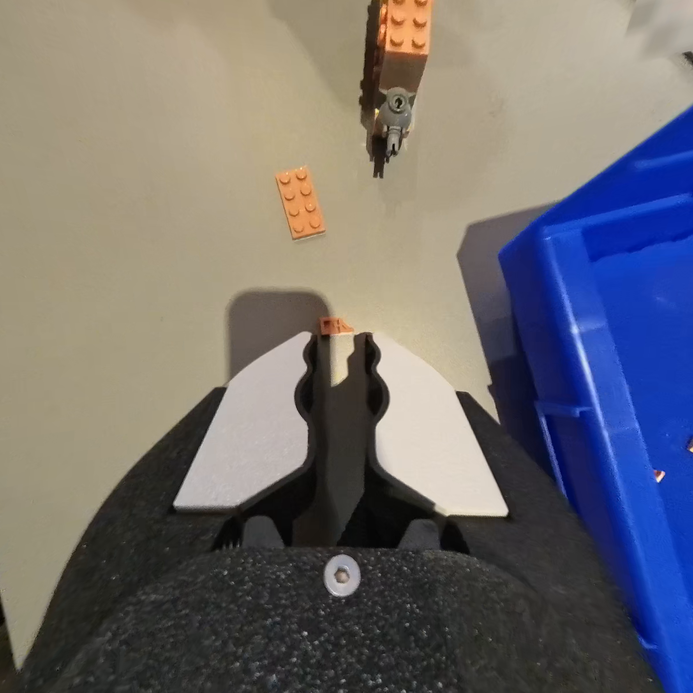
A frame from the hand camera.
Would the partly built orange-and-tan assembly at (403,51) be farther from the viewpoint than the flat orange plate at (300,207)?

Nope

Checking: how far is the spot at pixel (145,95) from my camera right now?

15.4 cm

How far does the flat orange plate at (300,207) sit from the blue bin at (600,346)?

13.2 cm

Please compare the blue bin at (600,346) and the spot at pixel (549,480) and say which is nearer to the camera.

The spot at pixel (549,480)

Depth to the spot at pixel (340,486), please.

14.4 cm

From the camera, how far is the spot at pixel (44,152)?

15.0 cm

